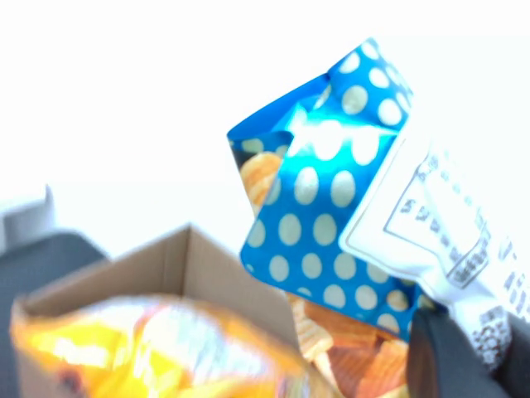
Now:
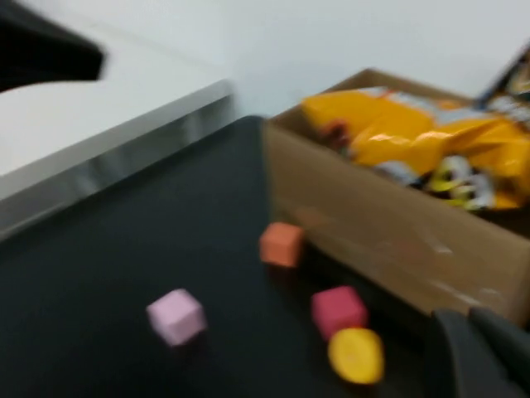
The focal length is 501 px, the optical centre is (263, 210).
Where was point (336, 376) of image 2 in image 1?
out of view
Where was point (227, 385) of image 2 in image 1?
out of view
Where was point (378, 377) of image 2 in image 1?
out of view
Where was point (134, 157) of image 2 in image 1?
out of view
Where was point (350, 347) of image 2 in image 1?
out of view
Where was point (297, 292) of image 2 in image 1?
out of view
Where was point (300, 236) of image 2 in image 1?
out of view
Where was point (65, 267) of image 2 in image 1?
out of view
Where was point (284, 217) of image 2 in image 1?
out of view
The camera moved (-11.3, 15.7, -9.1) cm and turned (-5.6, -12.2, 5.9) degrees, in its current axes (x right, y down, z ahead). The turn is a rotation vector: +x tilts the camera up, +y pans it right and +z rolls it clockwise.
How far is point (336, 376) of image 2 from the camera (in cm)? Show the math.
In image 1: out of view, so can't triangulate
Depth: about 45.2 cm
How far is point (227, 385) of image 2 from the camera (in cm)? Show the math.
In image 1: out of view, so can't triangulate
Depth: about 44.8 cm
